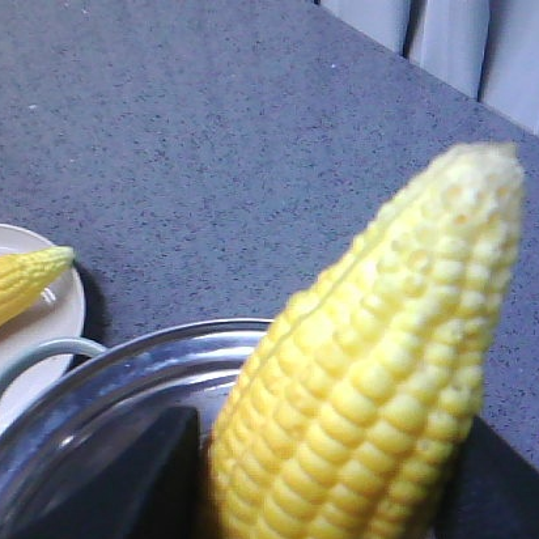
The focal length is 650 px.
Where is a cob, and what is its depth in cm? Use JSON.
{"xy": [355, 399], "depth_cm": 9.3}
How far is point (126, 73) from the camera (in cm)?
64.5
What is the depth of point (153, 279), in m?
0.491
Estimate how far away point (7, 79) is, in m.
0.646
